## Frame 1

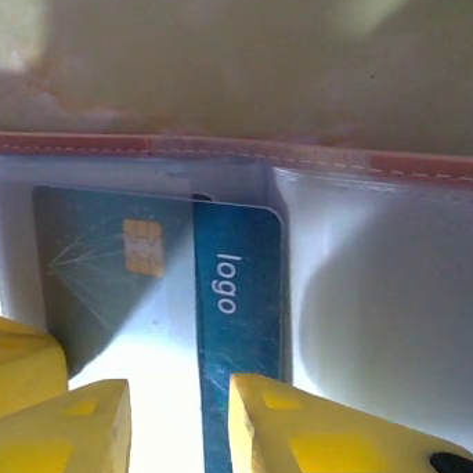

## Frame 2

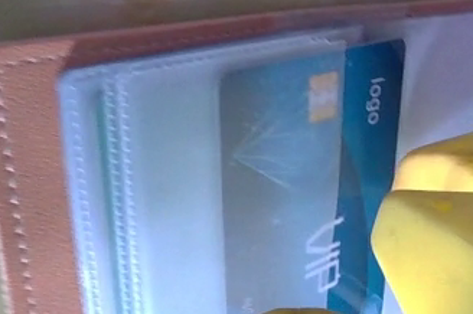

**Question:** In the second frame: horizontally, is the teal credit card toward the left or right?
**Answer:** Right

